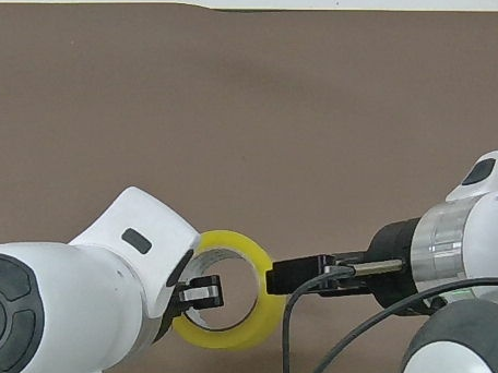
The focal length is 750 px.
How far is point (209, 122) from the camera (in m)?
0.91
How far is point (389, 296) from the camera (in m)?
0.59
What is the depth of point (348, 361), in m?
0.87
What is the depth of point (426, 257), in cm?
53.6
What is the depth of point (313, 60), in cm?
91.5
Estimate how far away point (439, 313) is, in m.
0.42
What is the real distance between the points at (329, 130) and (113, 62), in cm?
28.0
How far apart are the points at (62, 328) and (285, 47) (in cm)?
62.2
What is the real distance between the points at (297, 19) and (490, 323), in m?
0.64
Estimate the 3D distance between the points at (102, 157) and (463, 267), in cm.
53.1
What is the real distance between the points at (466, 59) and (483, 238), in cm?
51.2
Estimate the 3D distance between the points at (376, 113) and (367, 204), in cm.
11.5
